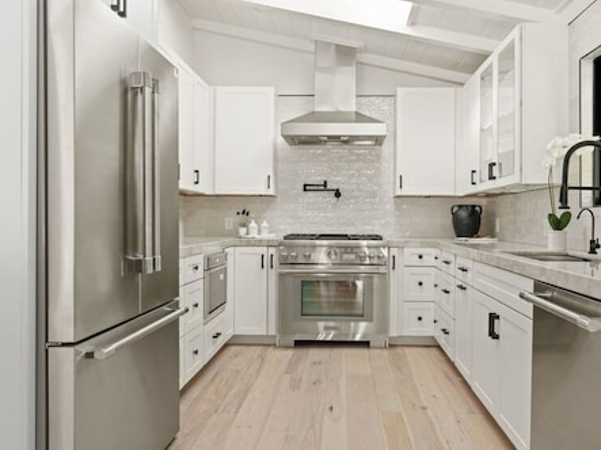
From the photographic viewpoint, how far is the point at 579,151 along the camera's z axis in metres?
2.86

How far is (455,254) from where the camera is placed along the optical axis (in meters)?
3.46

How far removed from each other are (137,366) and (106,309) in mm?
380

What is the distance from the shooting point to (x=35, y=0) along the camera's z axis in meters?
1.54

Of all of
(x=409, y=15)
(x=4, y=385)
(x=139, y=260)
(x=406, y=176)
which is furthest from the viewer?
(x=406, y=176)

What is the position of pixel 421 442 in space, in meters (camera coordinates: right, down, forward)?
(0.60, 1.08, 2.39)

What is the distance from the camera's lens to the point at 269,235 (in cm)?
488

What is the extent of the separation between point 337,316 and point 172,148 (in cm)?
246

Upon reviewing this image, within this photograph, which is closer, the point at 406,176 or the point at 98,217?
the point at 98,217

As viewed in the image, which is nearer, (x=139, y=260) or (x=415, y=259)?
(x=139, y=260)

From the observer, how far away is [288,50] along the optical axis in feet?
16.5

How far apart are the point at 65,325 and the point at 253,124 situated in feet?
11.1

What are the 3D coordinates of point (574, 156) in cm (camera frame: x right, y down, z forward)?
(171, -43, 293)

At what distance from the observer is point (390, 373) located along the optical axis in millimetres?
3535

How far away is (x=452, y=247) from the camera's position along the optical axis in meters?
3.54

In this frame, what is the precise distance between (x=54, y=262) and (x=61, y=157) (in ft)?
1.04

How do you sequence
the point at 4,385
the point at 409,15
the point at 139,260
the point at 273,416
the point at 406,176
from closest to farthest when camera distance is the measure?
the point at 4,385 < the point at 139,260 < the point at 273,416 < the point at 409,15 < the point at 406,176

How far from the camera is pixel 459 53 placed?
13.9ft

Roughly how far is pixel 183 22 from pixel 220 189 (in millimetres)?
1593

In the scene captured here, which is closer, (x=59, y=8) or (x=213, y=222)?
(x=59, y=8)

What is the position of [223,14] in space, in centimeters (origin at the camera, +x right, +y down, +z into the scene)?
(-71, -196, 465)

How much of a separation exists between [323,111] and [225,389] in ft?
8.89

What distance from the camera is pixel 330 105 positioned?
4736mm
